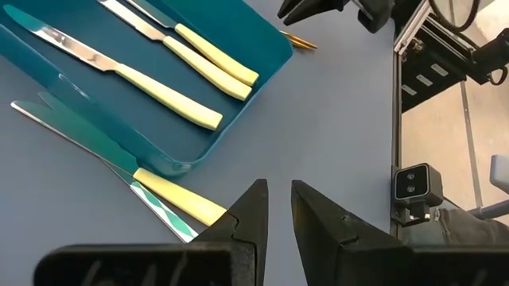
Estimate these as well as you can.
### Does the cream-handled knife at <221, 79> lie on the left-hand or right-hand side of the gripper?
Left

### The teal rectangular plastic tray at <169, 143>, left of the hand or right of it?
Left

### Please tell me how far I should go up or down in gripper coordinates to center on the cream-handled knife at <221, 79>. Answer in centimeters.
Up by 2.7 cm

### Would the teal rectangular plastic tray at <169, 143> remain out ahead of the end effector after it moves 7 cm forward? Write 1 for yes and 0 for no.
1

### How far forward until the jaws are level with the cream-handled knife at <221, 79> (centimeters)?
Roughly 19.0 cm

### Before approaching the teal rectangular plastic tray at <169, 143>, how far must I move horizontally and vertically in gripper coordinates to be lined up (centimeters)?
Left by 9.2 cm; down by 2.5 cm

